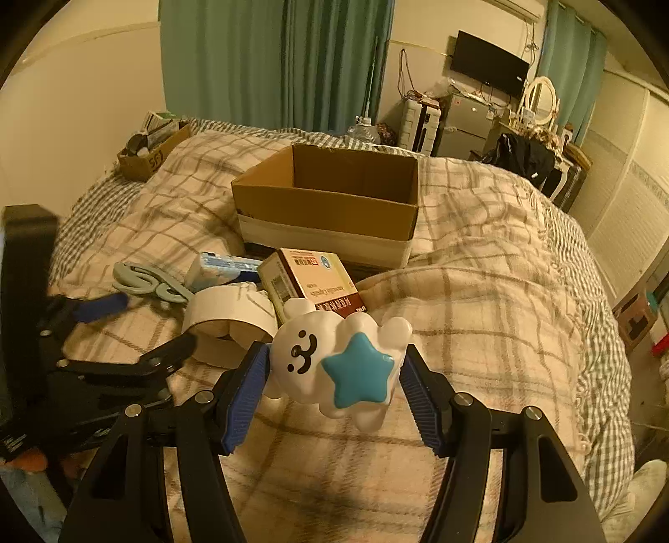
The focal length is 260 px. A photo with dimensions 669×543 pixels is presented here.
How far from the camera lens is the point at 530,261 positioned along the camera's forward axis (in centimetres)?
28.0

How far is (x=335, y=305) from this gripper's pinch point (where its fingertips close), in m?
0.087

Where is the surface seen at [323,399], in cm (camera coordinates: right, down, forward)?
(-0.4, 4.8, 9.6)

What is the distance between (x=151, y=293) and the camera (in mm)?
196

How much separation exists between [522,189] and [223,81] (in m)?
1.573

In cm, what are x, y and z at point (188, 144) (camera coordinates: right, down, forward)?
(-32.7, -30.6, 45.3)

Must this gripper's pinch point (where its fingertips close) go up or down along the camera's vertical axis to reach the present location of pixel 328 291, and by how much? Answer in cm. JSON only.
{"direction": "up", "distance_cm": 2.7}

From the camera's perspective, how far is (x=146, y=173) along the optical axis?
0.520 meters

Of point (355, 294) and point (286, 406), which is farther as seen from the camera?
point (355, 294)

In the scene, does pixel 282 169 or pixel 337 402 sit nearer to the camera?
pixel 337 402

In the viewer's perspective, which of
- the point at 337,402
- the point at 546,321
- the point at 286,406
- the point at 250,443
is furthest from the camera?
the point at 546,321

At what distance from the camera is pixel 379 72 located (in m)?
1.715

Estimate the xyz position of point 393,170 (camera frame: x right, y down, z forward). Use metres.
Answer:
(0.097, -0.181, 0.389)

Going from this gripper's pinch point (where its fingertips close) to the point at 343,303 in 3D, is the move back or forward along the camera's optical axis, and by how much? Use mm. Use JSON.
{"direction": "forward", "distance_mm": 100}

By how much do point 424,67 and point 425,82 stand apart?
0.148 meters

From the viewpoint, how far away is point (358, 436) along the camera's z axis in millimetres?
133

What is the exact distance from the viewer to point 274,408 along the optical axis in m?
0.165

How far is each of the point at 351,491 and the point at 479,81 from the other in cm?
268.3

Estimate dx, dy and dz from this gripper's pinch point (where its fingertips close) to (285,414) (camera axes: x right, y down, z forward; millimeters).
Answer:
(-35, 58, 32)

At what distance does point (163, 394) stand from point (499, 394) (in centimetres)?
20.3

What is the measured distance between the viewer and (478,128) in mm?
1578

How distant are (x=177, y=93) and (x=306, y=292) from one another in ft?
4.089

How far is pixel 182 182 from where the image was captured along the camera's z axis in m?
0.384

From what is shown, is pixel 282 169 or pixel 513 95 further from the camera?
pixel 513 95

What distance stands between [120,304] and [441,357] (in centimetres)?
26.7

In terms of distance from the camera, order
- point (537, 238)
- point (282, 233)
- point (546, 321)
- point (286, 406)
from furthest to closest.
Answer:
point (537, 238), point (282, 233), point (546, 321), point (286, 406)

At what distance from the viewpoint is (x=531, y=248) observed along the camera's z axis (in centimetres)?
31.5
